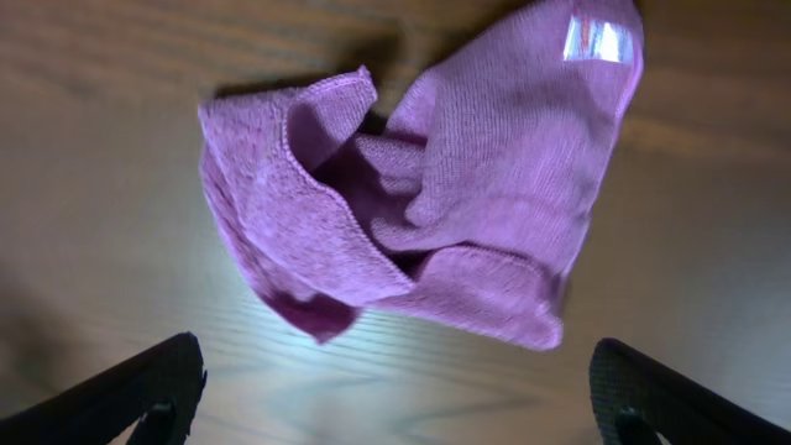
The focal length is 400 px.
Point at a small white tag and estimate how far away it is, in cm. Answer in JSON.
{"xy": [597, 38], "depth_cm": 18.2}
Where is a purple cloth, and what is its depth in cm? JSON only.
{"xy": [418, 221], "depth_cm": 21.2}
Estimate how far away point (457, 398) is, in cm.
29.3
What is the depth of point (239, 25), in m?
0.21
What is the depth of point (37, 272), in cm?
28.3
